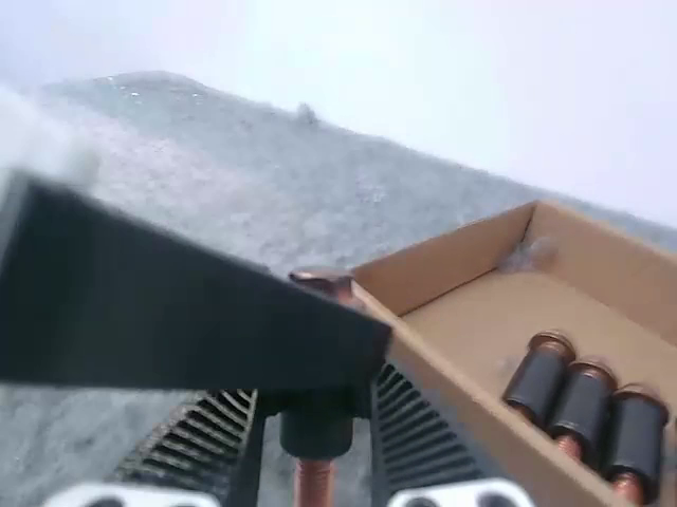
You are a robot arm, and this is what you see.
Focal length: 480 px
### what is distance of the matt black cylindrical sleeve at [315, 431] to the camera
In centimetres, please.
11.7 cm

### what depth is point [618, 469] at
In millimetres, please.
155 mm

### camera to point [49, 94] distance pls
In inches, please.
20.8 in

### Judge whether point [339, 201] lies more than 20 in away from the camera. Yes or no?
no

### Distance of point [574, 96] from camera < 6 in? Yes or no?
no

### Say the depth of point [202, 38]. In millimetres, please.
592 mm

